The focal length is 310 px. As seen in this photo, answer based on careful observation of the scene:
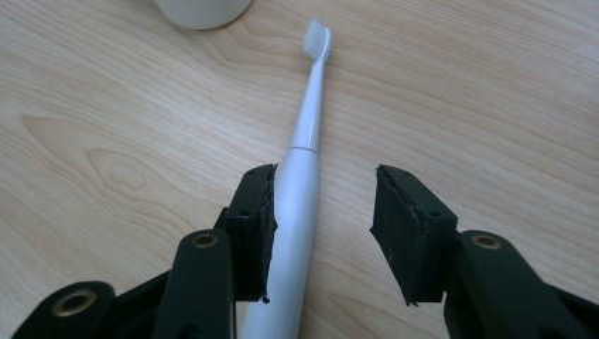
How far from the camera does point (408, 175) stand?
93mm

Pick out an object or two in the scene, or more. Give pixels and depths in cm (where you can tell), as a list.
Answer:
- white toothbrush (301,184): 15.1 cm
- mug (202,10)

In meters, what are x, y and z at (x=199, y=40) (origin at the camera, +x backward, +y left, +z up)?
(-0.206, 0.066, 0.088)

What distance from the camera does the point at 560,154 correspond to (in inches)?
6.39

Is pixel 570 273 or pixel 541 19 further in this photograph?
pixel 541 19

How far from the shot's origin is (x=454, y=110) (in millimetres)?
175

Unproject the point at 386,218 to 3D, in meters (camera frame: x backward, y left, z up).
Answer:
(-0.094, -0.027, -0.015)

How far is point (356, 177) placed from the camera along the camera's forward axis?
16.8cm

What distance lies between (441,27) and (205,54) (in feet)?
0.50

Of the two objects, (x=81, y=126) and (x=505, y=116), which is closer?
(x=505, y=116)

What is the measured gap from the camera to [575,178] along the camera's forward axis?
0.16 m

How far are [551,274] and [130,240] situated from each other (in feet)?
0.70

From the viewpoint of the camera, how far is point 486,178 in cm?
16.2

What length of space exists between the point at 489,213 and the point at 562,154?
5.3 cm

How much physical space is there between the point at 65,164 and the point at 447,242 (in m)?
0.21

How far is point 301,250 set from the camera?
0.14 m

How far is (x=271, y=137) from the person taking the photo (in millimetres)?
180
